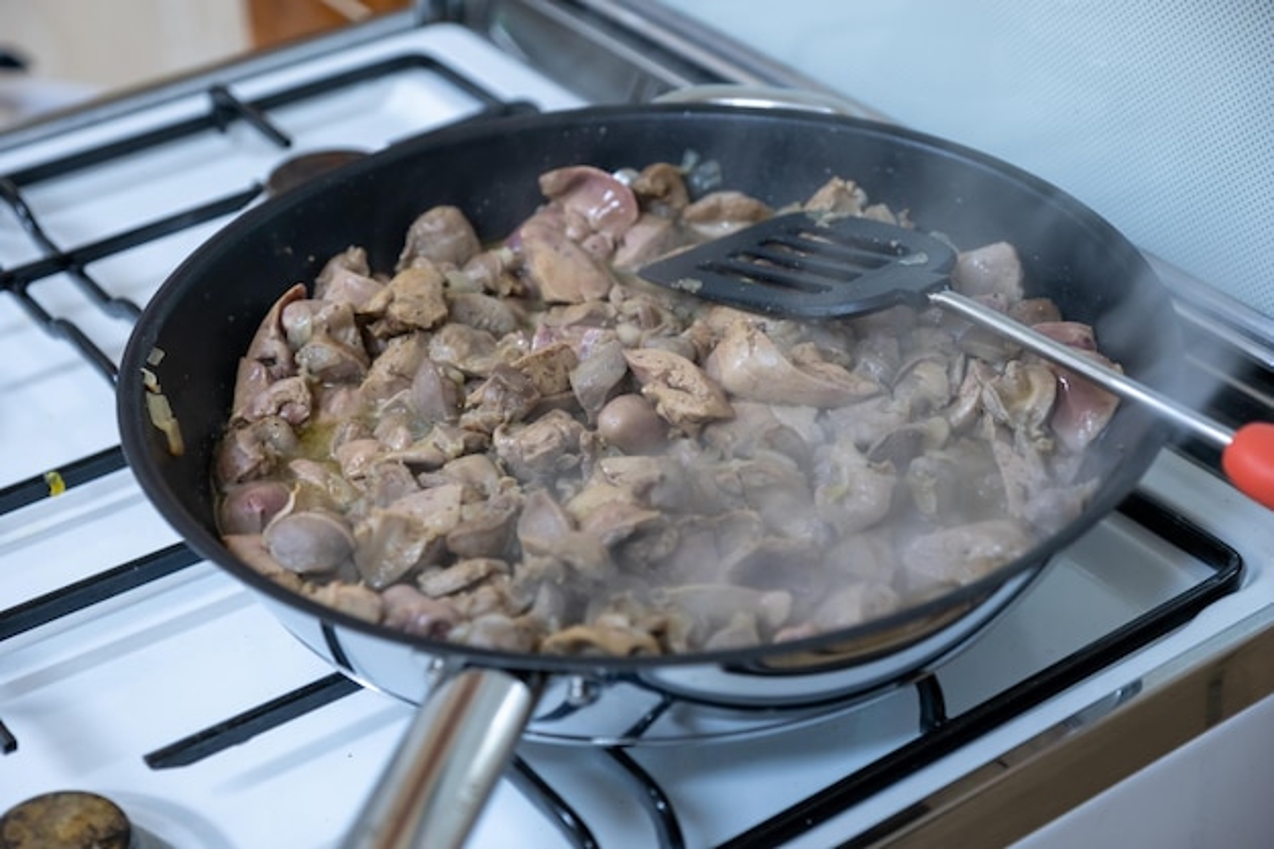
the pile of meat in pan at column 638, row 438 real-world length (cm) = 25.2
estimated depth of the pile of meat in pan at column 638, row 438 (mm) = 696
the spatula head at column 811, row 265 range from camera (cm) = 73.9
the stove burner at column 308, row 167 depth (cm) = 86.1
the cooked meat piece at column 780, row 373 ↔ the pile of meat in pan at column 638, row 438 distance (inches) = 1.8
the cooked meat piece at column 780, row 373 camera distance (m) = 0.700
